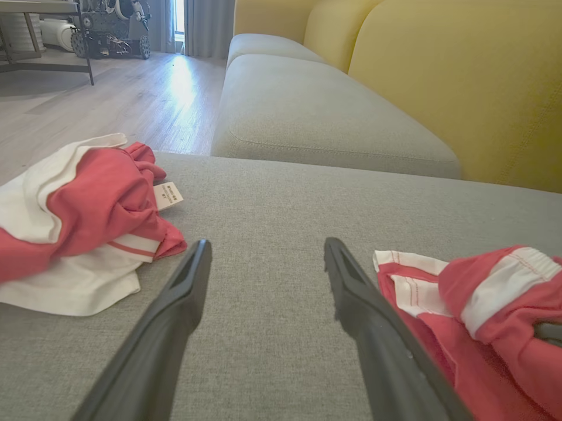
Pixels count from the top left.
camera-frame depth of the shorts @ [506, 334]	6.0 in.
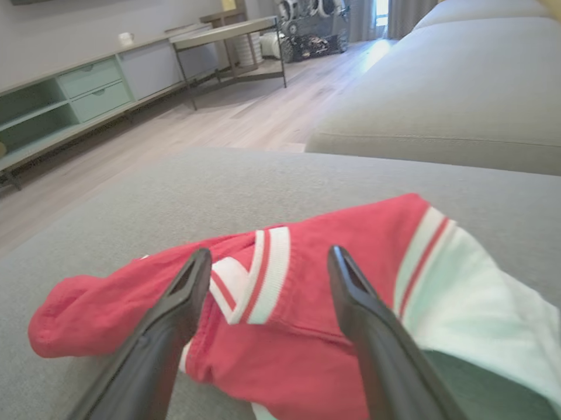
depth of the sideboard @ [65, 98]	68.7 in.
